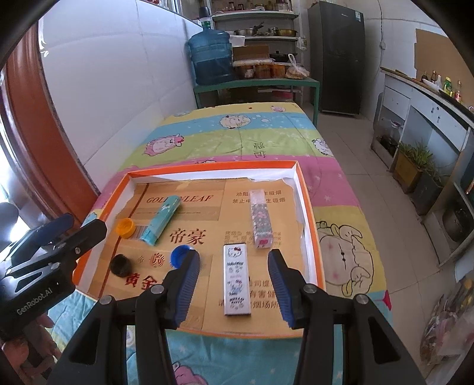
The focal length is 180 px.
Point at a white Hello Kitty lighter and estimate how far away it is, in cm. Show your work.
Position in the image: (236, 270)
Edge pixels: (223, 280), (248, 278)
Size in pixels = sqrt((248 - 223)^2 + (280 - 278)^2) = 25 px
True size ≈ 2.5 cm
Depth = focal length * true size / size in pixels = 180 * 2.5 / 25 = 18.0 cm
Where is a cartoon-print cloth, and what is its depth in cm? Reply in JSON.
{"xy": [262, 131], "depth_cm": 40.6}
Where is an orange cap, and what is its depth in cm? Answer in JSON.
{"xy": [126, 226], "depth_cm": 23.2}
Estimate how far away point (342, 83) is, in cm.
147.0
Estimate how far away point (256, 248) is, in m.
0.200
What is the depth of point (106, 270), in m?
0.198
